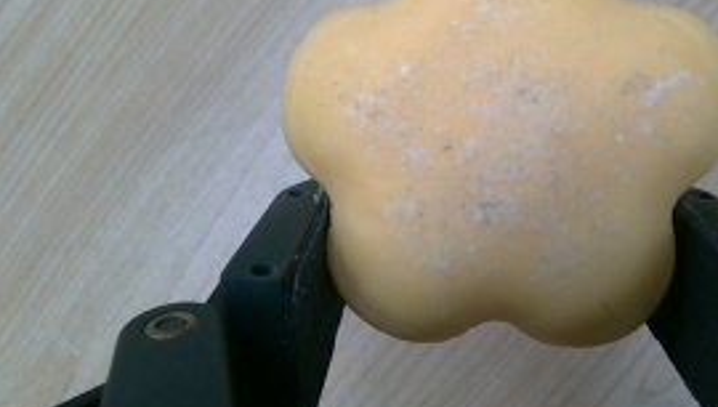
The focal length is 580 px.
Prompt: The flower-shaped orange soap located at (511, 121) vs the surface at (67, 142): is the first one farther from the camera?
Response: no

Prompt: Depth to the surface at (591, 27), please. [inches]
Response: around 2.5 inches

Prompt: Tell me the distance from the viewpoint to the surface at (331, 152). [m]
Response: around 0.071 meters

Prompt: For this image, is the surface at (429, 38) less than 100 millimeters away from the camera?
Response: yes

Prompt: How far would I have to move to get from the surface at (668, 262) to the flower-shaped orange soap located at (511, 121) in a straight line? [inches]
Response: around 1.1 inches

